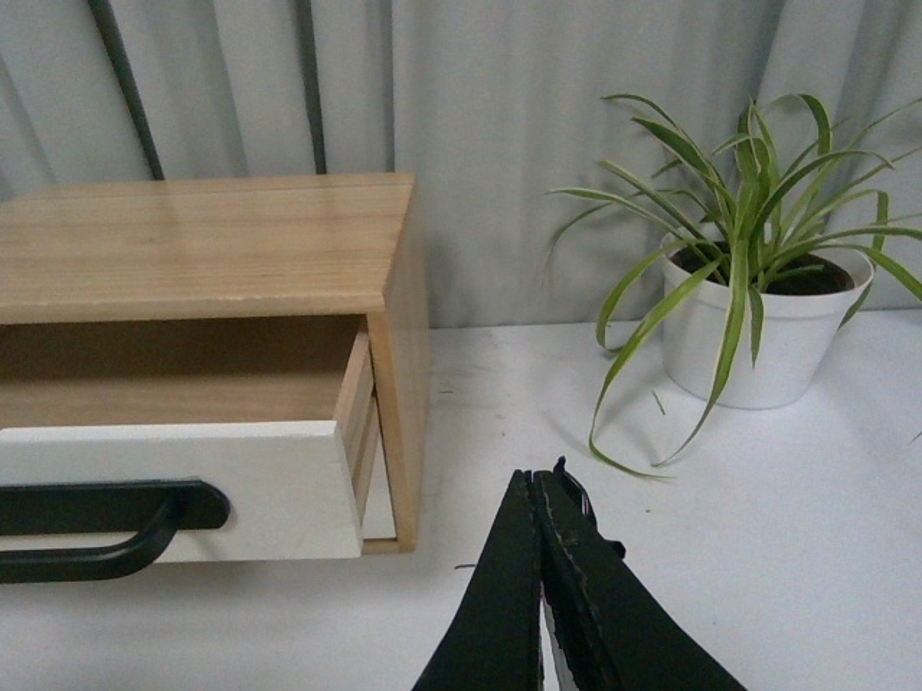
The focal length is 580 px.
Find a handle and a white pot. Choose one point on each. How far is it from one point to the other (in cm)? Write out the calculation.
Handle: pixel (183, 503), depth: about 24.4 cm
White pot: pixel (801, 323), depth: about 48.8 cm
Difference across the image: about 42.0 cm
Depth difference = 48.8 - 24.4 = 24.4 cm
Distance = sqrt(difference across the image^2 + depth difference^2) = sqrt(42.0^2 + 24.4^2) = 48.6 cm
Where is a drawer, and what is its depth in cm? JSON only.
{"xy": [257, 409], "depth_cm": 35.7}
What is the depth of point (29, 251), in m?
0.38
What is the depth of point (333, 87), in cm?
53.0
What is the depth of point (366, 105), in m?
0.54
